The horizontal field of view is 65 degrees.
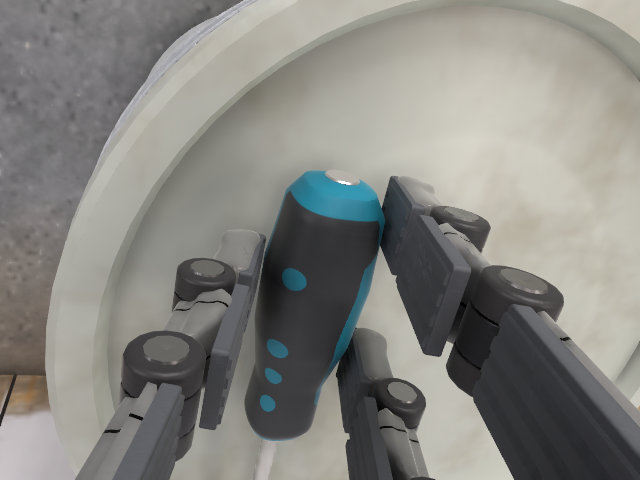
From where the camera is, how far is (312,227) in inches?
5.16

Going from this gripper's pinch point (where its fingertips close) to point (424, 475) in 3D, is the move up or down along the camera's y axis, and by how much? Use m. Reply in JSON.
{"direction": "down", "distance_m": 0.039}

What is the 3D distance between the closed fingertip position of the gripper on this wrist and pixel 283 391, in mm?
33

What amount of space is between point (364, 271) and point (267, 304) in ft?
0.10

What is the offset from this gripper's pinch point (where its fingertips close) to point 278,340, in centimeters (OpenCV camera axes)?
(-1.0, 1.1, 0.0)

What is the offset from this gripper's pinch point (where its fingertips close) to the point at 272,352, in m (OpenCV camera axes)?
(-0.012, 0.015, 0.003)

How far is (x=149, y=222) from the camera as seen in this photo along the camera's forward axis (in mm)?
160

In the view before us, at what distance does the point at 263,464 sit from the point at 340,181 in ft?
0.37

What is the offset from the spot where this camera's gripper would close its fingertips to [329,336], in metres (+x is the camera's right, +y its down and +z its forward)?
(0.005, 0.010, 0.001)

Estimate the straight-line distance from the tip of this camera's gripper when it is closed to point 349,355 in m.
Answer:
0.03

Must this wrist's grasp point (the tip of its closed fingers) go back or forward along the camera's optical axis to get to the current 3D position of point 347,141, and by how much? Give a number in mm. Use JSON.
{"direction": "forward", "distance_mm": 24}

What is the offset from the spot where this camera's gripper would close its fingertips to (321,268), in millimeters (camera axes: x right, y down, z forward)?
(3, -10, -11)

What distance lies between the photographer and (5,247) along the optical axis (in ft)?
1.58

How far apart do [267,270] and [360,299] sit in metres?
0.03

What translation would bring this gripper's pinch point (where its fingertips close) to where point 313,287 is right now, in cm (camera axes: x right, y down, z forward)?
(0.1, -0.5, -0.9)

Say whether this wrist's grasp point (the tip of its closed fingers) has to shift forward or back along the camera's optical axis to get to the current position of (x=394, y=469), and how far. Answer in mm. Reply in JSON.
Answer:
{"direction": "back", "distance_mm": 26}

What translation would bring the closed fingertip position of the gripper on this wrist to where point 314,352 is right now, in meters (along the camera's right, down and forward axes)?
(0.001, 0.015, 0.003)

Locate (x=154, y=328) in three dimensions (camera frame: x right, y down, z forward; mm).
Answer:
(-58, 31, 176)

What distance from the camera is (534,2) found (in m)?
0.16

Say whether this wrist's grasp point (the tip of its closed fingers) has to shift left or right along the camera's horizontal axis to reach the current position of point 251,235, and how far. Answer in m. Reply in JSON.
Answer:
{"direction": "left", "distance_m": 0.018}
